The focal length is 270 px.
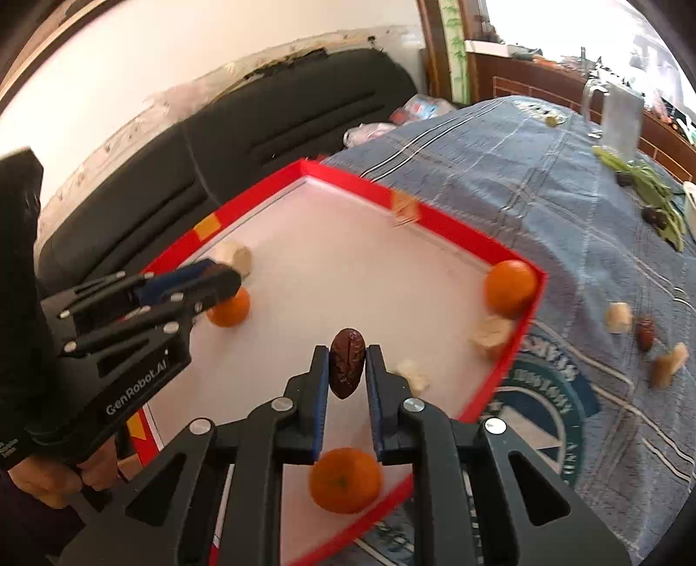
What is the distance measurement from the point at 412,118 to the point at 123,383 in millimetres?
1036

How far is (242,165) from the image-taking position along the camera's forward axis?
2.560 ft

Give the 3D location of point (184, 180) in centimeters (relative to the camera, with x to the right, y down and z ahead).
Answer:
(-52.2, -35.0, 71.1)

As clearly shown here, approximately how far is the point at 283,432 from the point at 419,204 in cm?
17.4

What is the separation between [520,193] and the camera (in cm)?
21.7

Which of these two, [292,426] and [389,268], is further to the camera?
[389,268]

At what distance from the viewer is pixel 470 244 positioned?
173 mm

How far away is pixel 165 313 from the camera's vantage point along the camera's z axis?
0.100 m

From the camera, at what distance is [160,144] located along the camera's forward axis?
2.128 feet

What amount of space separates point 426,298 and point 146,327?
0.159 m

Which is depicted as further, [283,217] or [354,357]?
[283,217]

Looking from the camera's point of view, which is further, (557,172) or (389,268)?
(557,172)

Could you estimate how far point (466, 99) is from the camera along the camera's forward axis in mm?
1065

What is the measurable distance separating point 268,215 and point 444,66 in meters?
1.469

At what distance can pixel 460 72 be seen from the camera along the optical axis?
0.974 m

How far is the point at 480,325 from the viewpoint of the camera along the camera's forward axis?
0.457ft

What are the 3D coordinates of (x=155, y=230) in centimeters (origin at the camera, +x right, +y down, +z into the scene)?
(-62.9, -18.8, 71.2)
